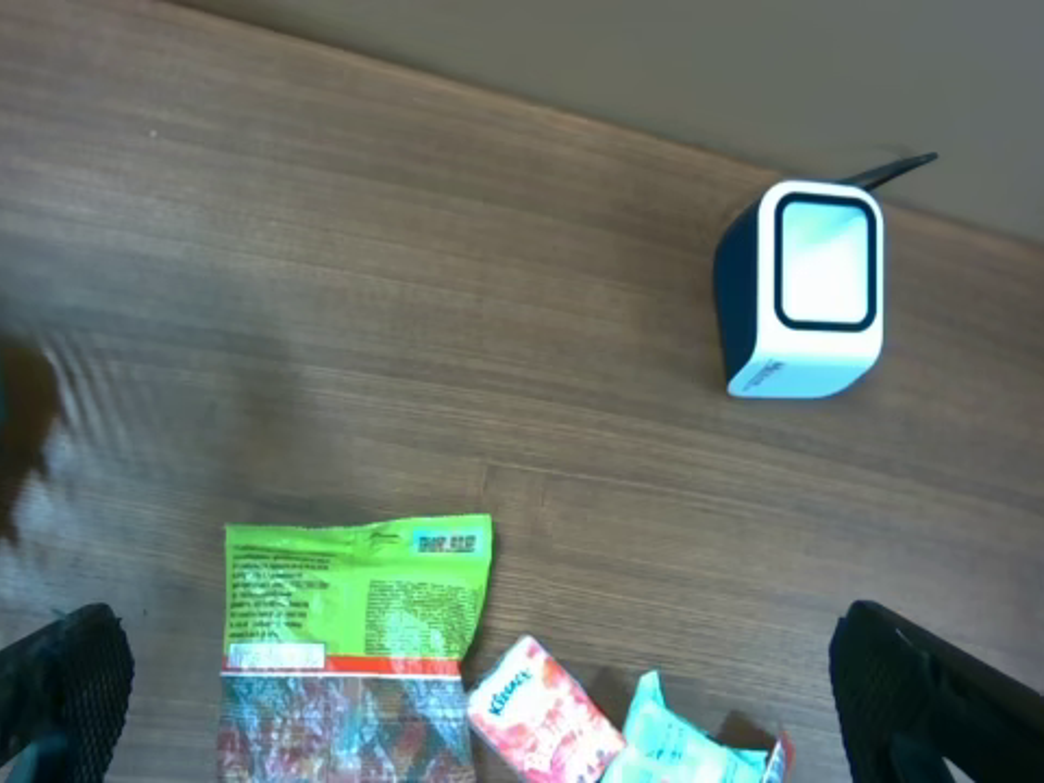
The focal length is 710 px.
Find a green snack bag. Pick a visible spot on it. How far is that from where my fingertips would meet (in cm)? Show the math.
Where the fingertips would meet: pixel (477, 643), depth: about 9.5 cm
Green snack bag: pixel (355, 599), depth: about 36.3 cm
Ahead = object depth - fingertip depth = 36.3 - 9.5 = 26.8 cm
Right of the fingertips: about -6.5 cm
Down from the fingertips: about 7.2 cm
Straight-line distance = sqrt(ahead^2 + right^2 + down^2) = sqrt(26.8^2 + (-6.5)^2 + 7.2^2) = 28.5 cm
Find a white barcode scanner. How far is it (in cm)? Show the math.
Position in the image: (799, 257)
Opposite edges: (721, 241), (882, 288)
Apparent span = sqrt((882 - 721)^2 + (288 - 241)^2) = 168 px
True span: about 10.3 cm
Distance = focal length * true span / apparent span = 710 * 10.3 / 168 = 43.5 cm
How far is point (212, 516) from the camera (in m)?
0.390
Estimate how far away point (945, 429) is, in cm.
50.3
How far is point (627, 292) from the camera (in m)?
0.491
